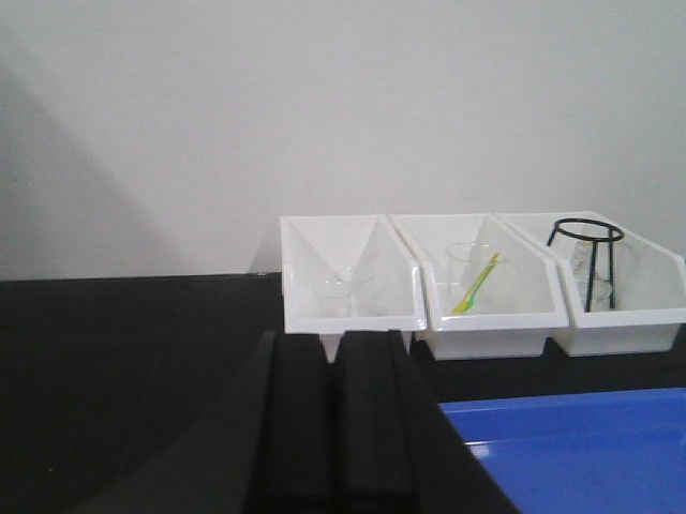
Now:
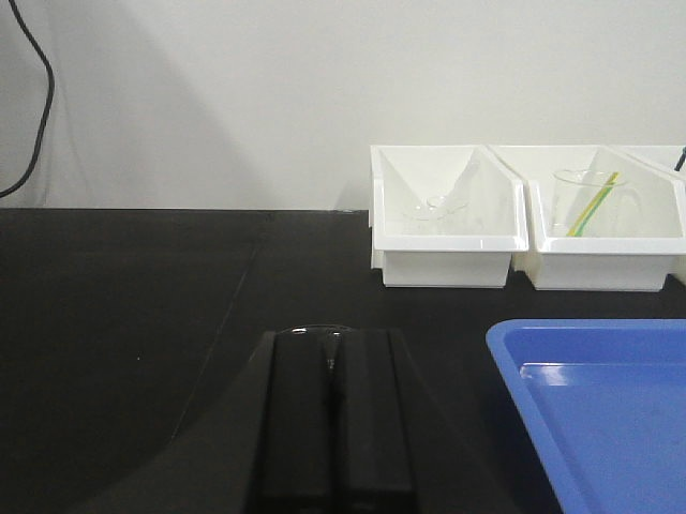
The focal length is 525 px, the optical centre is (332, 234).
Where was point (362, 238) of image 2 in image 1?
[277, 307]
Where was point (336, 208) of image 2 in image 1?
[250, 271]
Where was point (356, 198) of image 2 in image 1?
[270, 259]
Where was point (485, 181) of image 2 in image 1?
[388, 255]
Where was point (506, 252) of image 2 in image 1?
[407, 331]
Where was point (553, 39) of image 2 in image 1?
[444, 118]
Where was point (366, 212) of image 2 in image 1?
[280, 275]
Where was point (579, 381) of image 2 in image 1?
hidden
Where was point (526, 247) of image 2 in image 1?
[424, 326]
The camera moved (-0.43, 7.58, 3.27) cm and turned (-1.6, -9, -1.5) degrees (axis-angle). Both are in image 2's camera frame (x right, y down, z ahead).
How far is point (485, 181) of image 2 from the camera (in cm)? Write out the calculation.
Same point in image 1: (388, 255)
Lens distortion: small
Without the rotation = (388, 255) rotated by (1.6, 9, 1.5) degrees = (473, 243)
Shift in y = 243 - 181 = 62 px
Pixels from centre = 243 - 234 = 9 px
Depth = (focal length · move down - pixels from centre · move ahead) / shift = (525 · 7.58 - 9 · 3.27) / 62 = (3979.5 - 29.43) / 62 = 3950.07 / 62 = 63.7 cm
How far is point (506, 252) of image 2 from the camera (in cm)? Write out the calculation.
Same point in image 1: (407, 331)
Lens distortion: small
Without the rotation = (407, 331) rotated by (1.6, 9, 1.5) degrees = (491, 322)
Shift in y = 322 - 252 = 70 px
Pixels from centre = 322 - 234 = 88 px
Depth = (focal length · move down - pixels from centre · move ahead) / shift = (525 · 7.58 - 88 · 3.27) / 70 = (3979.5 - 287.76) / 70 = 3691.74 / 70 = 52.7 cm
